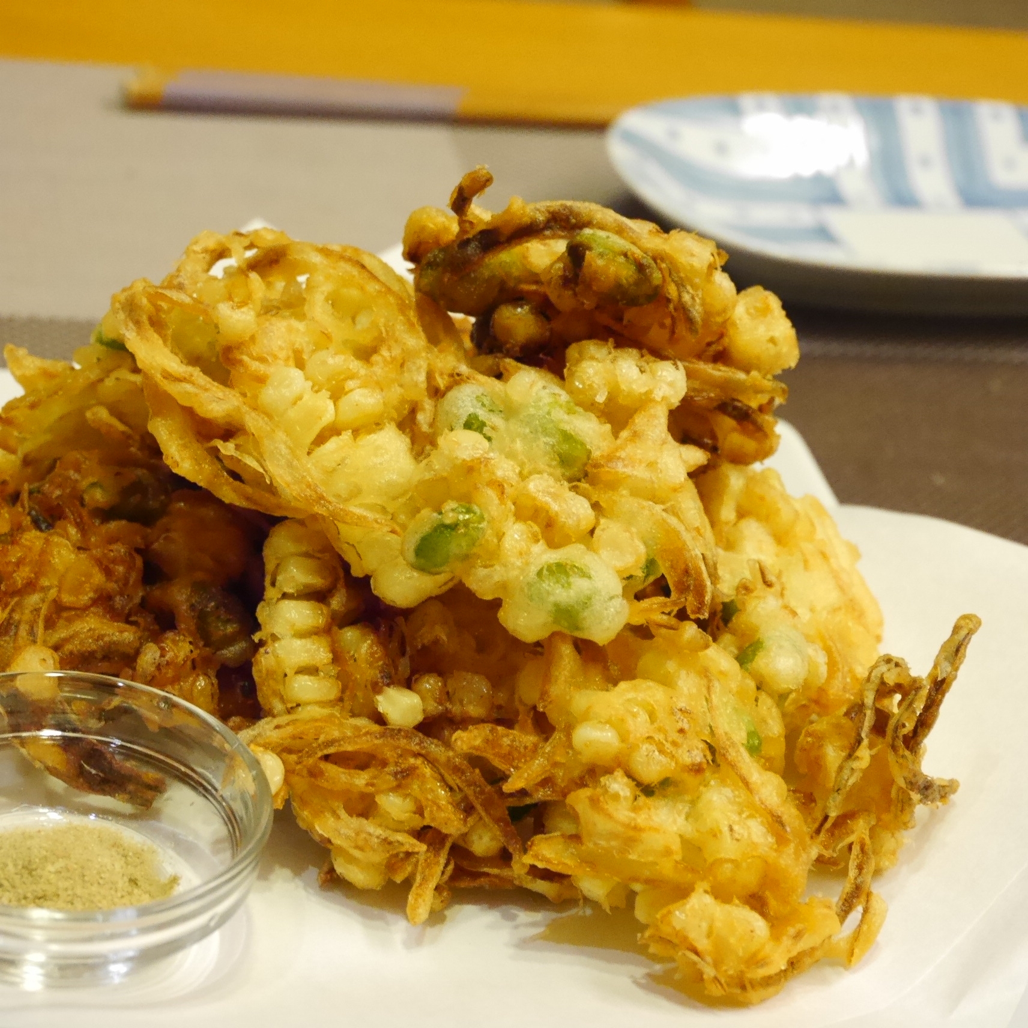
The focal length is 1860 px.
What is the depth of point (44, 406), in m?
0.273
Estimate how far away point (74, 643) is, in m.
0.250
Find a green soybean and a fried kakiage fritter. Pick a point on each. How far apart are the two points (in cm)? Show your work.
Green soybean: at (449, 538), depth ≈ 23.0 cm
Fried kakiage fritter: at (620, 742), depth ≈ 22.7 cm
Gap in the image plane ≈ 3.3 cm
Depth gap = 23.0 - 22.7 = 0.3 cm
Straight-line distance = sqrt(gap in the image plane^2 + depth gap^2) = sqrt(3.3^2 + 0.3^2) = 3.3 cm
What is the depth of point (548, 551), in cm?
23.2
